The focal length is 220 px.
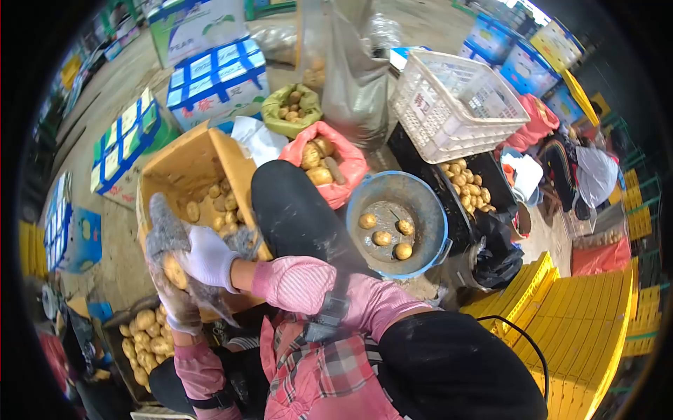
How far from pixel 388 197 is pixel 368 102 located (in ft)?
1.309

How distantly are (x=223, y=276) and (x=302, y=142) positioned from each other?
56.6cm

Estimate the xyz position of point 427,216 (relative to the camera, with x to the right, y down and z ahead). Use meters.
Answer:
(0.337, -0.044, 0.854)

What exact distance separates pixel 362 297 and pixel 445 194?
655 millimetres

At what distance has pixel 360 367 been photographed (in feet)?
0.633

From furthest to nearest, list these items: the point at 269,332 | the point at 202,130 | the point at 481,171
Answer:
the point at 481,171
the point at 202,130
the point at 269,332

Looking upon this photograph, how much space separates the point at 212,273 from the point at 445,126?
0.697 m

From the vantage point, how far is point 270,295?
0.873 ft

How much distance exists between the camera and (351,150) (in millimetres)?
669

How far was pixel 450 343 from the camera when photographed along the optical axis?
0.513ft

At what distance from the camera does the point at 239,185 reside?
490 millimetres

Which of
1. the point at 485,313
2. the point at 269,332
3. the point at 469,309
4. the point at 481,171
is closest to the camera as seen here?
the point at 269,332

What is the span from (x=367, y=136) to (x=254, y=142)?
1.565 feet

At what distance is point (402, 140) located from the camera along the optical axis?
0.902 meters

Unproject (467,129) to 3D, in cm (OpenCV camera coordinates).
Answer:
(37.1, -29.7, 53.6)

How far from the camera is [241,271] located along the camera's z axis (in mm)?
263

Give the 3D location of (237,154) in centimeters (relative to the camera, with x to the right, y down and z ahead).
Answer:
(-31.9, -21.1, 54.9)

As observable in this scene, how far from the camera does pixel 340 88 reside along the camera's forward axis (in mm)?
599

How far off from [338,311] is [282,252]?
0.609 feet

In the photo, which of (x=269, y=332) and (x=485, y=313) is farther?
(x=485, y=313)

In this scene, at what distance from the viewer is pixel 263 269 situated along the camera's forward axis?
270 mm

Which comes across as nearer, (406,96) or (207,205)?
(406,96)
